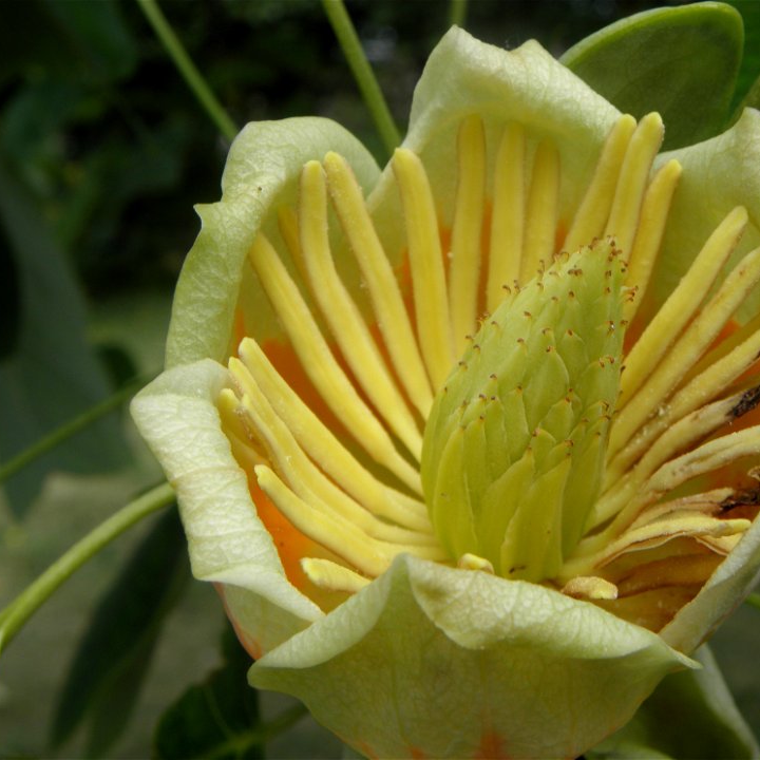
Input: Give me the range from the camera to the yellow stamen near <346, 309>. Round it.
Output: Roughly 17 centimeters.
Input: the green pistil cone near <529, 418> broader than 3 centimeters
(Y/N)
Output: N.
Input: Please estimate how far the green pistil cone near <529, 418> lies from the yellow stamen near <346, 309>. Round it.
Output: Roughly 2 centimeters.
